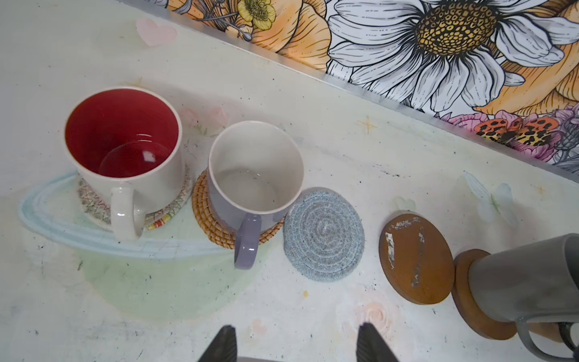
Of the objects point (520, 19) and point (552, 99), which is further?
point (552, 99)

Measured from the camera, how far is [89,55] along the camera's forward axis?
344 millimetres

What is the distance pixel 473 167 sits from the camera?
1.547ft

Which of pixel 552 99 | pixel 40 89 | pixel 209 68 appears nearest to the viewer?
pixel 40 89

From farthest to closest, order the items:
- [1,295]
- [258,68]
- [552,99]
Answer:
[552,99], [258,68], [1,295]

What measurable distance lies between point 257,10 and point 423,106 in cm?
33.6

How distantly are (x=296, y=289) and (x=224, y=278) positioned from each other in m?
0.08

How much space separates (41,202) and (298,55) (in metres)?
0.39

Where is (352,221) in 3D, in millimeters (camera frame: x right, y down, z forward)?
(81, 49, 344)

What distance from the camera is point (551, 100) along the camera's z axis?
17.97 inches

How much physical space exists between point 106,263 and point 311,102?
0.32 meters

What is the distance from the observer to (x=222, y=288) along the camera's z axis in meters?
0.28

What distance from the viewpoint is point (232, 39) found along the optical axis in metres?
0.45

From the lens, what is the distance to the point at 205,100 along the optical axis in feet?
1.20

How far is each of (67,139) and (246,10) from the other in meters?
0.32

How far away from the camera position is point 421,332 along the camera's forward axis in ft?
1.04

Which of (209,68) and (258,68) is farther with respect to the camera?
(258,68)

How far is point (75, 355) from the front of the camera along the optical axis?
22.4cm

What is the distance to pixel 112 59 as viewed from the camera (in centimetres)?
35.1

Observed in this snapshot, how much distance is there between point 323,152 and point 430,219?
18.6 cm

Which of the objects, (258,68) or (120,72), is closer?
(120,72)

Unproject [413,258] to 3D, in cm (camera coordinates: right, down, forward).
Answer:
(16.1, 9.4, 34.2)

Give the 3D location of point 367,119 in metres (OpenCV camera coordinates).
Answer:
(0.129, -0.094, 0.443)
